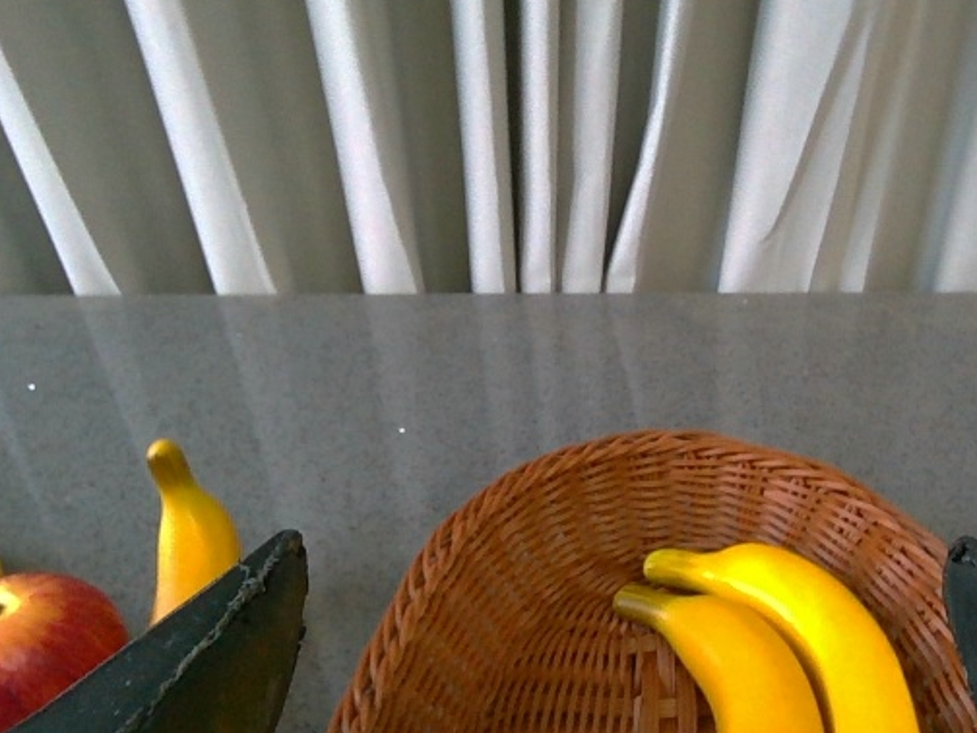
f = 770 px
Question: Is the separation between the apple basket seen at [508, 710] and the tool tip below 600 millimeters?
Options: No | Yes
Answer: Yes

